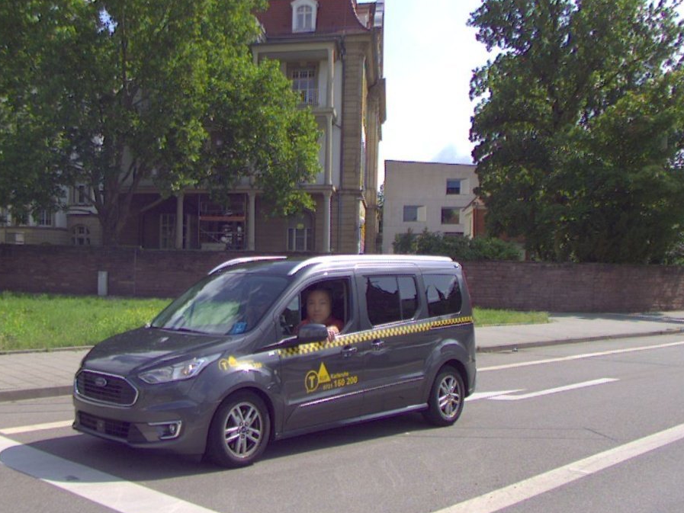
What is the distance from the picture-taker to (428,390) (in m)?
8.27

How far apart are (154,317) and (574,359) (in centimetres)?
1117

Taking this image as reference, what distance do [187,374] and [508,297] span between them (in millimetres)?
31921

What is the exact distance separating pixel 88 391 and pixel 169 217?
4045 centimetres

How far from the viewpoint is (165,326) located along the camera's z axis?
22.8 feet

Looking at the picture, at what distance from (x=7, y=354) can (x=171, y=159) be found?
2003 centimetres

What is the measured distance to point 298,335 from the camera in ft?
21.8

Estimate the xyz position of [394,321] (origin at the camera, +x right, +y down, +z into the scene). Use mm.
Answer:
(509, 635, 7942)

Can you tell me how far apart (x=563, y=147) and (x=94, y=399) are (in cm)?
4146

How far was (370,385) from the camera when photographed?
7.48 m

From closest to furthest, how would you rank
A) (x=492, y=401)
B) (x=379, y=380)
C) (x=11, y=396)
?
(x=379, y=380)
(x=11, y=396)
(x=492, y=401)

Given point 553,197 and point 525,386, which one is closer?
point 525,386

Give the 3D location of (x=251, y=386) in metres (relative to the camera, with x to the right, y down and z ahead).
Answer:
(-0.79, 1.09, 6.51)

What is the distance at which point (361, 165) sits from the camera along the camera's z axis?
47600 millimetres

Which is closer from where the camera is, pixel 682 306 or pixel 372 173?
pixel 682 306

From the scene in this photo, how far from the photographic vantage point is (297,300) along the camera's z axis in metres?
8.31

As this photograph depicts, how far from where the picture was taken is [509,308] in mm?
31251

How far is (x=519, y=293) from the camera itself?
36855 mm

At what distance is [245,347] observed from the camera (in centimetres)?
632

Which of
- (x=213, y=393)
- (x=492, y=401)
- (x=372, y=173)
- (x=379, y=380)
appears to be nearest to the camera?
(x=213, y=393)

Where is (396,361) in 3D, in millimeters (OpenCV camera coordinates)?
(514, 1008, 7733)

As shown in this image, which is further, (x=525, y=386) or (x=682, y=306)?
(x=682, y=306)

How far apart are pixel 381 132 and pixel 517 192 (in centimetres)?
1474
